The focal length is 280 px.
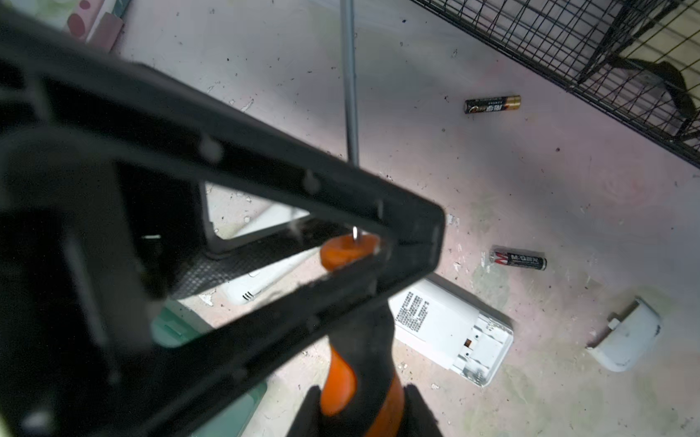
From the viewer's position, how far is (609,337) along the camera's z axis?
0.210m

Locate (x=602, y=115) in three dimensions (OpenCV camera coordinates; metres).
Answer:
(0.210, -0.079, 0.231)

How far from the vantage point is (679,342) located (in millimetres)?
209

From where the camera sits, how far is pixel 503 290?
0.759 feet

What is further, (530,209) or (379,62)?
(379,62)

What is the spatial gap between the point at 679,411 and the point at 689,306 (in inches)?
3.17

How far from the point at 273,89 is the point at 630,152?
0.313 m

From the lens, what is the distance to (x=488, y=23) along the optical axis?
249mm

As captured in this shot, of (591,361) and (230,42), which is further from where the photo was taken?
(230,42)

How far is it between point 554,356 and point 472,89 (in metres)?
0.225

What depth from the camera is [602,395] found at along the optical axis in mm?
214

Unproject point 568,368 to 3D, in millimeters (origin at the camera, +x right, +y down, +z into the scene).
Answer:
(183, 118, 219)

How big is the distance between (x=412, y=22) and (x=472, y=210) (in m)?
0.167

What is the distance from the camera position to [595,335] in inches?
8.60

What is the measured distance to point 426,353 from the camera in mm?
224

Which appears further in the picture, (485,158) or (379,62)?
(379,62)

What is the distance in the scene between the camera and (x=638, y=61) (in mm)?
193

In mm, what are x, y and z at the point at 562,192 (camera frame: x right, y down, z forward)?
(179, -20, 231)

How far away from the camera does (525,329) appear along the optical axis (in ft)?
0.743

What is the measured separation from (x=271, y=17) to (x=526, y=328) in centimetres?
35.2

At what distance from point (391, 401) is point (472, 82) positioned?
0.258 metres
